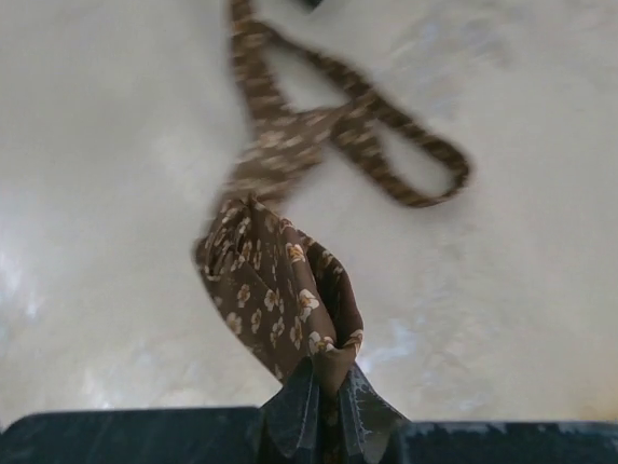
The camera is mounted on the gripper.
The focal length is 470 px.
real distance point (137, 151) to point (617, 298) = 445 millimetres
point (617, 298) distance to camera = 419 millimetres
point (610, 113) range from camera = 449 millimetres
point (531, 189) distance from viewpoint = 423 millimetres
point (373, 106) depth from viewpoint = 406 millimetres
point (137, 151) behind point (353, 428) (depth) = 296 millimetres
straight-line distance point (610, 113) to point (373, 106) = 249 millimetres
